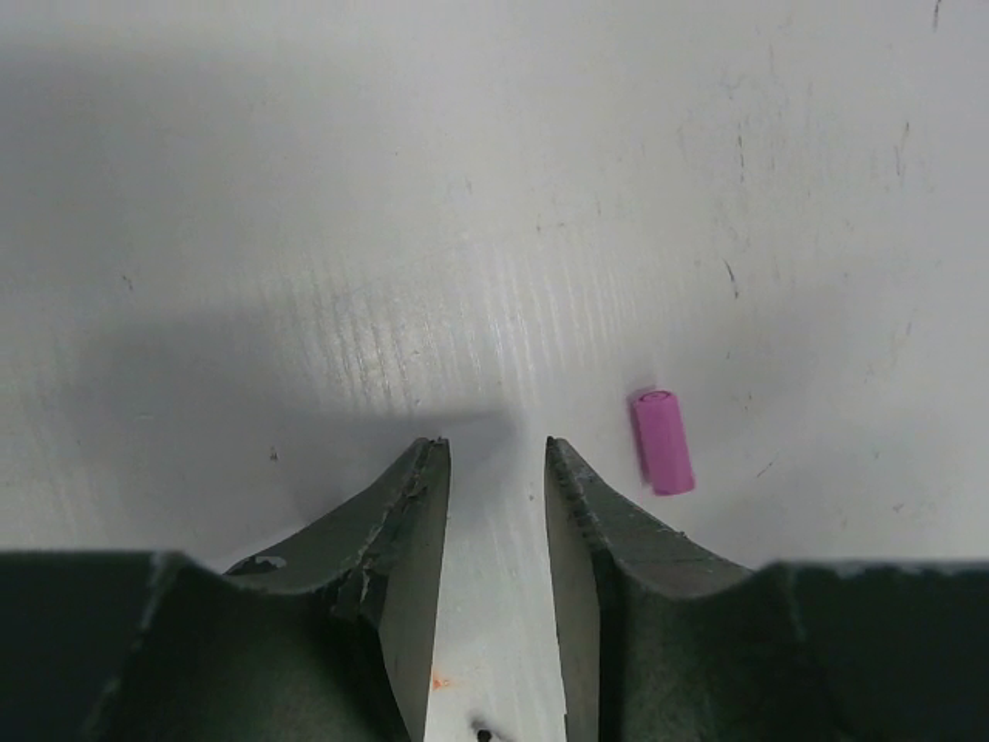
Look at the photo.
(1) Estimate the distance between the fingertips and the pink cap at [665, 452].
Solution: approximately 6.0cm
